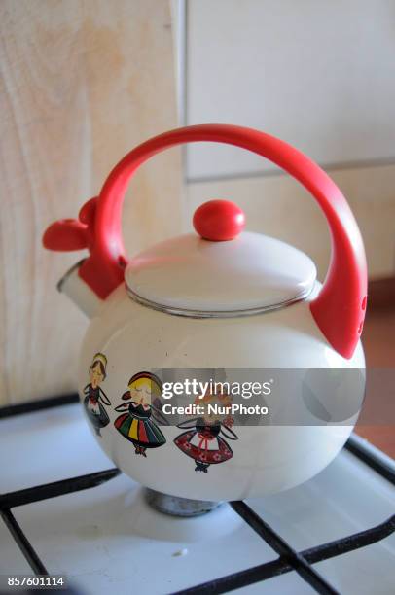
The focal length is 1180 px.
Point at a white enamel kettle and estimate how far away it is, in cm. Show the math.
Pixel: (212, 329)
Edge pixels: (206, 498), (218, 124)
Apparent size = √((218 − 206)² + (498 − 124)²) = 374 px
True size ≈ 24.1 cm
Distance = focal length × true size / apparent size = 1180 × 24.1 / 374 = 76.0 cm
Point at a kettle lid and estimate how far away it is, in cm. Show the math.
Pixel: (220, 268)
Edge pixels: (126, 270), (313, 266)
Apparent size = √((313 − 126)² + (270 − 266)²) = 187 px
True size ≈ 12.2 cm
Distance = focal length × true size / apparent size = 1180 × 12.2 / 187 = 77.0 cm
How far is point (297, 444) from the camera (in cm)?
75.8
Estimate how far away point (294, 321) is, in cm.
75.7
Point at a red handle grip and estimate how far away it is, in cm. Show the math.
Pixel: (333, 203)
Edge pixels: (105, 186), (365, 262)
Apparent size = √((365 − 105)² + (262 − 186)²) = 271 px
True size ≈ 17.4 cm
Distance = focal length × true size / apparent size = 1180 × 17.4 / 271 = 75.8 cm
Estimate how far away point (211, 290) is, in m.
0.750
